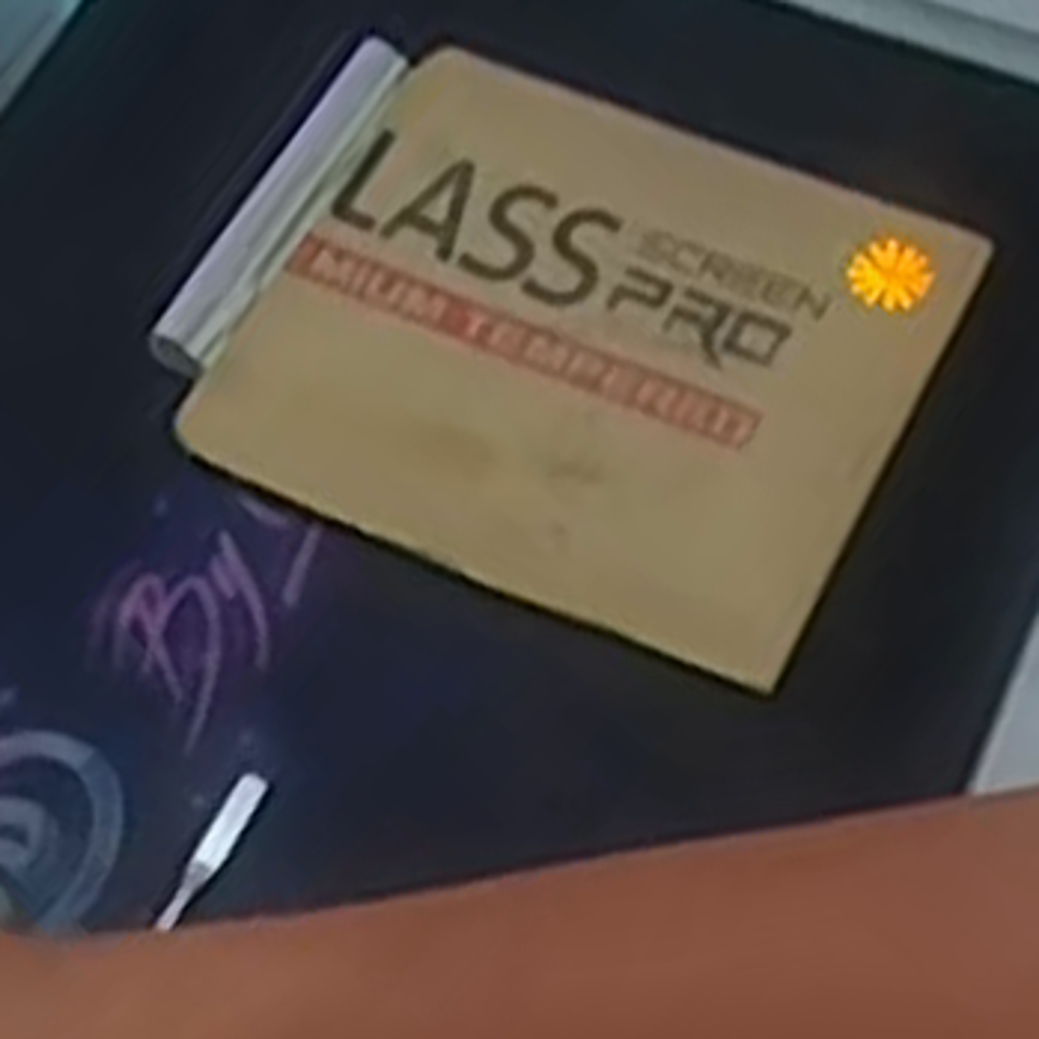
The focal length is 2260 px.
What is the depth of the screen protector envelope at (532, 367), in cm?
55.7
